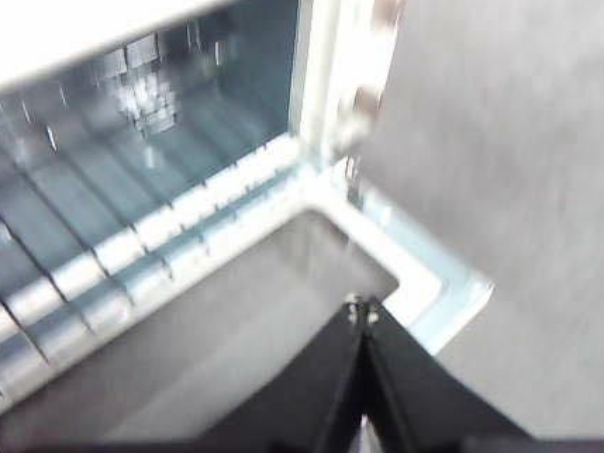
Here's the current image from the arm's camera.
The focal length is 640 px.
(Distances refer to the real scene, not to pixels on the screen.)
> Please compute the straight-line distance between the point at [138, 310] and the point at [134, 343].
0.8 inches
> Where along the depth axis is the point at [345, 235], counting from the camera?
18.2 inches
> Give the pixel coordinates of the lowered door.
[227, 331]
